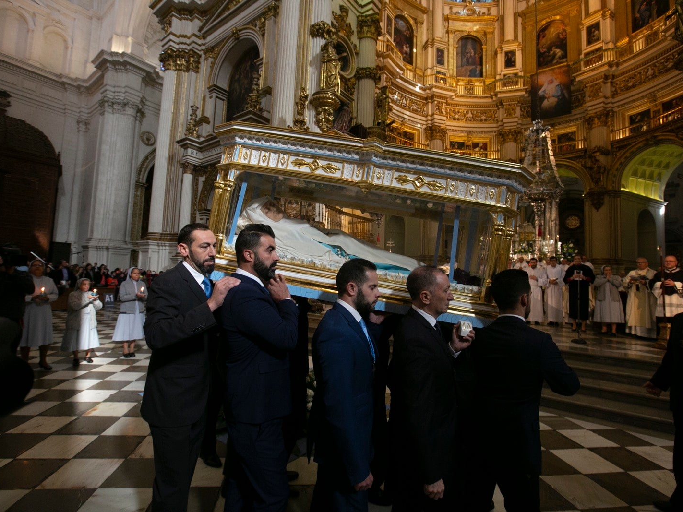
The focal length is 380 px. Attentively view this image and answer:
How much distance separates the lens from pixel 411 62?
1776 cm

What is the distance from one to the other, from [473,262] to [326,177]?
1415mm

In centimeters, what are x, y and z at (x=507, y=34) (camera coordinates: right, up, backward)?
(784, 1044, -1775)

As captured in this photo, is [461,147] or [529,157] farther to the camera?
[461,147]

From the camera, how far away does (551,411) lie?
163 inches

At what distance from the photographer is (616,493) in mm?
2475

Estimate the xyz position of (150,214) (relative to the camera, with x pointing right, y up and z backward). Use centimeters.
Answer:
(-609, 132, -1201)

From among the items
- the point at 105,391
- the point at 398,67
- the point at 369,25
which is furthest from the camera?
the point at 398,67

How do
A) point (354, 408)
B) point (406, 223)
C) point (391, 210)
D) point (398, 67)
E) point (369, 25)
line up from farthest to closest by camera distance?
point (398, 67)
point (369, 25)
point (406, 223)
point (391, 210)
point (354, 408)

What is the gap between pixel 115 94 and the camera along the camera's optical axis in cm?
1605

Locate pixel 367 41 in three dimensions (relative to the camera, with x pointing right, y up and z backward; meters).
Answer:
(0.74, 6.13, -10.74)

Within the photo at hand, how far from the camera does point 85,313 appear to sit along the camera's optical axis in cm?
537

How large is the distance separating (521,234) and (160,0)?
1422 cm

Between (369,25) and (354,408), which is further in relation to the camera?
(369,25)

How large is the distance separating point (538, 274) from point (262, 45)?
9058 mm

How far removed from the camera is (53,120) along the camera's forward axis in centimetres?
1721

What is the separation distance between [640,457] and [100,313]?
13.0 m

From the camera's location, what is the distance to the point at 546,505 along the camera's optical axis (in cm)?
231

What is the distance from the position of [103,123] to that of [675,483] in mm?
19653

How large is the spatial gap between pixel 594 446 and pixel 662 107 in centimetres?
1497

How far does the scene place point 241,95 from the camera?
11.5 meters

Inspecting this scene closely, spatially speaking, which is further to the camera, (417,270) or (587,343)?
(587,343)

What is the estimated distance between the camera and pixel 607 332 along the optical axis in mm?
7563
